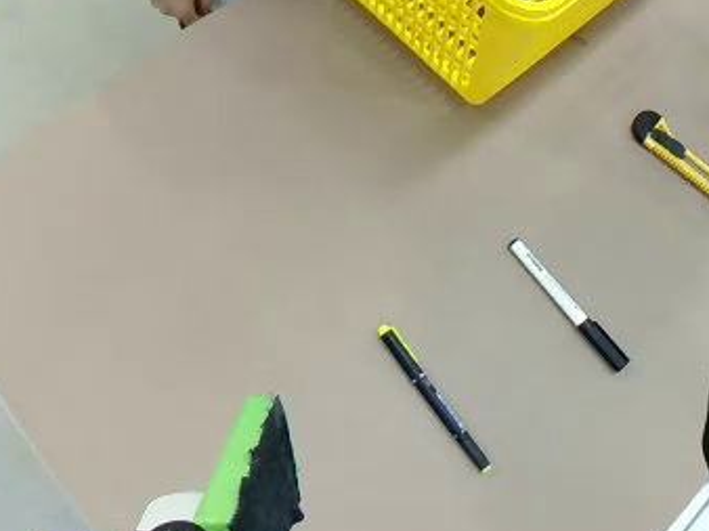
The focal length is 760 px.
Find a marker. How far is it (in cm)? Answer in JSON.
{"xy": [586, 326], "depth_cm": 59.3}
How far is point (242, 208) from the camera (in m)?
0.595
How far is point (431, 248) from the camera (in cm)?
60.9
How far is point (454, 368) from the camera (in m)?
0.568
